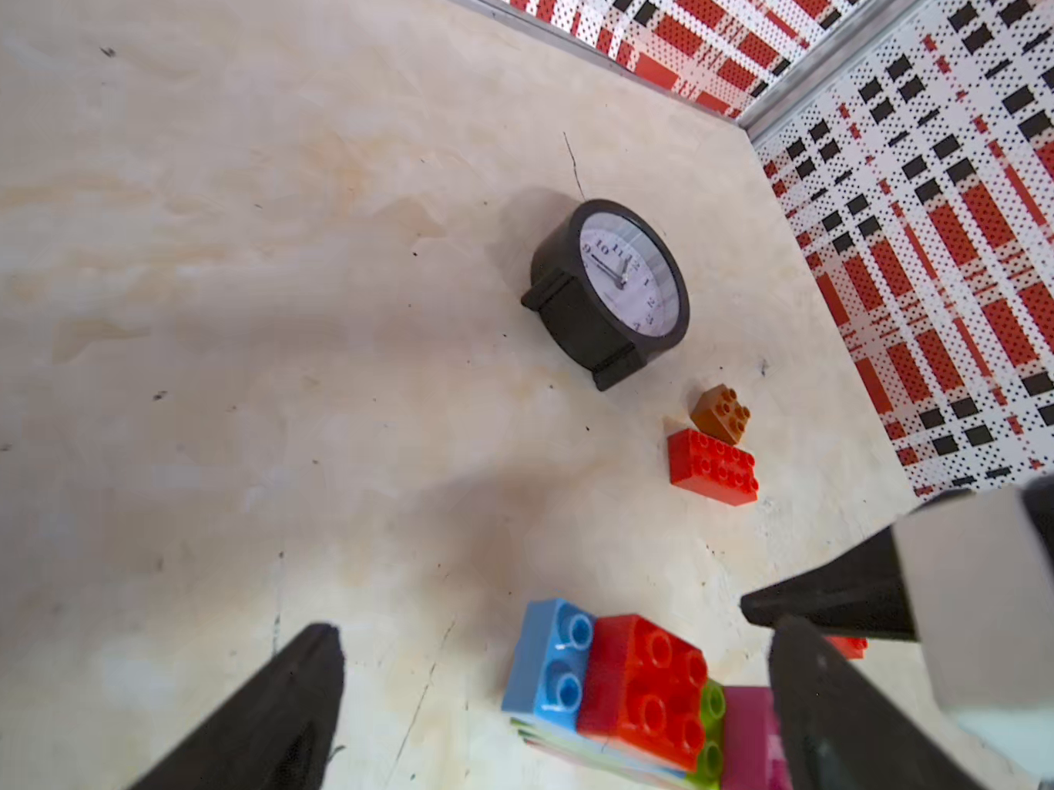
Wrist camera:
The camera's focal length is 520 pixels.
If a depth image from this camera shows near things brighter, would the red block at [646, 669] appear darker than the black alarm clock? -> no
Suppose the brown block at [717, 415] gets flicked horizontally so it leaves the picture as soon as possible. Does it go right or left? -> right
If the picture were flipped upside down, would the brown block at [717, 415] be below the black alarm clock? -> no
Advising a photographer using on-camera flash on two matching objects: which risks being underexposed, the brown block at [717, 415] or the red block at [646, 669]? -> the brown block
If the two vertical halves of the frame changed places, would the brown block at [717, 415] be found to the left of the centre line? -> yes
